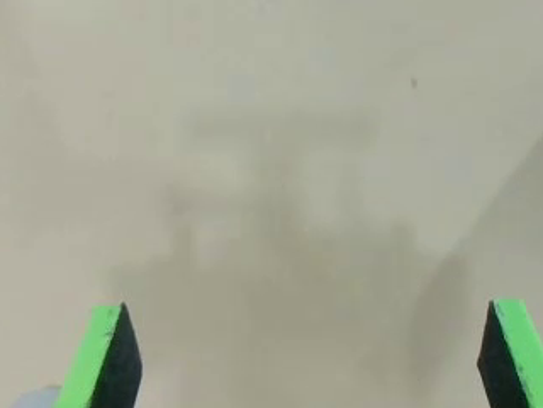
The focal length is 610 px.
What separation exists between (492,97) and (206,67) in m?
0.129

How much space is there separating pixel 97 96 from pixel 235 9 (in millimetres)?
71

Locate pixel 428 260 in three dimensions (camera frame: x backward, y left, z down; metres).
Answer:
(-0.267, -0.069, 0.026)

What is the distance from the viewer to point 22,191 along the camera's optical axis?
0.875ft

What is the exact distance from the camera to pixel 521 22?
260mm

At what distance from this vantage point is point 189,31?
262 millimetres

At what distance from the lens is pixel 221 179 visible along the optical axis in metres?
0.266

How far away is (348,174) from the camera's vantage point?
265 mm

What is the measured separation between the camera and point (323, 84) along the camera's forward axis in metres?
0.263

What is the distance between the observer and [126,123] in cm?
26.5

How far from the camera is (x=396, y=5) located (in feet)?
0.855

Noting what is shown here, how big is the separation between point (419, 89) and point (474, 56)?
30 millimetres

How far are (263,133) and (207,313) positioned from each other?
82mm

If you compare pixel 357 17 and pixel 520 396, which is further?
pixel 357 17

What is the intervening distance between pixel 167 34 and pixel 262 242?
0.099 metres

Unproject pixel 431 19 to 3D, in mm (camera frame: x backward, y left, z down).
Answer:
(-261, -70, -82)

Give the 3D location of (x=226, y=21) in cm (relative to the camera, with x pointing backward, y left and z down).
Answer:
(-26.2, 2.1, -7.9)

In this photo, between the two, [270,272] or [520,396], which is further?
[270,272]

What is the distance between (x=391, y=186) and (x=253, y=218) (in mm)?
61

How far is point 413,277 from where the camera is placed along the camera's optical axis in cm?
26.7
